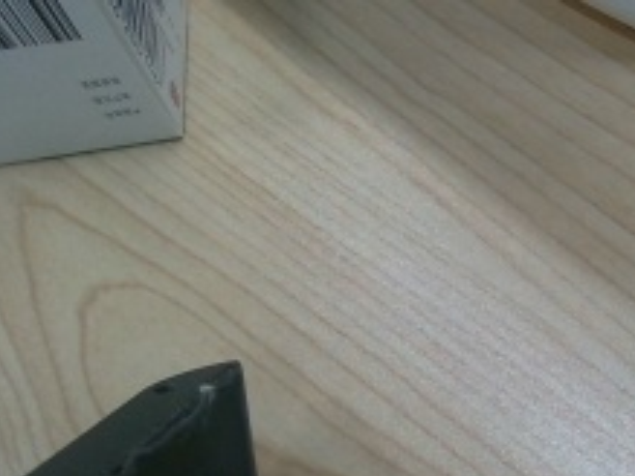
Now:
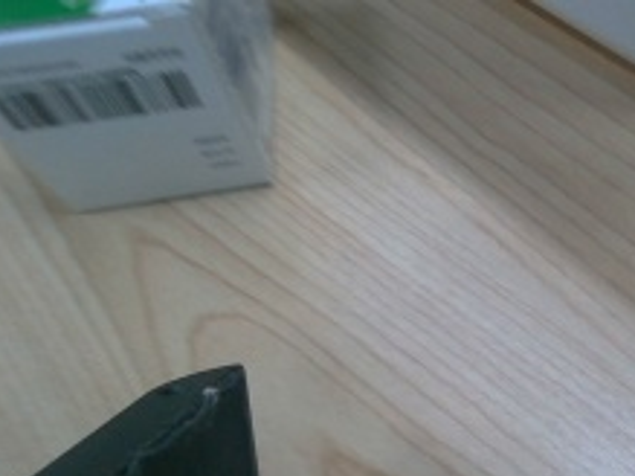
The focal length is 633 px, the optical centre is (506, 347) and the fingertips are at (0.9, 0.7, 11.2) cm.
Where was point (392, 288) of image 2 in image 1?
[316, 252]
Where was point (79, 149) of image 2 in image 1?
out of view
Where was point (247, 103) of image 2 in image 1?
[146, 42]
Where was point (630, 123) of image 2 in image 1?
[584, 70]
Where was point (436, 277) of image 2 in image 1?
[365, 239]
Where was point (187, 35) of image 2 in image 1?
out of view
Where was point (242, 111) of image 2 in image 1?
[136, 50]
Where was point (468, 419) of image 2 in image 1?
[397, 396]
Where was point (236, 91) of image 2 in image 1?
[126, 25]
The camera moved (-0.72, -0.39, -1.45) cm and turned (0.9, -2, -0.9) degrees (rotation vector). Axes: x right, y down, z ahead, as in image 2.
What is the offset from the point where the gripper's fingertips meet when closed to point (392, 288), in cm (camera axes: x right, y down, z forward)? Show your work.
In image 1: (316, 252)
Lens distortion: small
Corrected for the turn = (316, 252) rotated by (-0.9, 2, 0.9) degrees = (342, 260)
Disparity in x = 342 − 392 = -50 px
Pixels from centre = 342 − 506 = -164 px
Depth = (focal length × move right − pixels from centre × move ahead) ÷ disparity = (633 × (-0.72) − (-164) × (-1.45)) ÷ (-50) = (-455.76 − 237.8) ÷ (-50) = -693.56 ÷ (-50) = 13.9 cm
Right of the camera = (x − centre x) × depth ÷ focal length = (392 − 506) × 13.9 ÷ 633 = -2.5 cm
Down from the camera = (y − centre y) × depth ÷ focal length = (288 − 347) × 13.9 ÷ 633 = -1.3 cm
Offset = (right, down, depth) − fingertips = (-2.5, -1.3, 13.9) − (0.9, 0.7, 11.2) = (-3.4, -2.0, 2.7) cm
Between the fingers? no
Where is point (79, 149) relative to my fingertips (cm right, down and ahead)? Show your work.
In image 1: out of view, so can't triangulate
Estimated depth ≈ 12.8 cm
Right of the camera = (x − centre x) × depth ÷ focal length = (79 − 506) × 12.8 ÷ 633 = -8.6 cm
Down from the camera = (y − centre y) × depth ÷ focal length = (149 − 347) × 12.8 ÷ 633 = -4.0 cm
Offset = (right, down, depth) − fingertips = (-8.6, -4.0, 12.8) − (0.9, 0.7, 11.2) = (-9.5, -4.7, 1.6) cm
Between the fingers? no
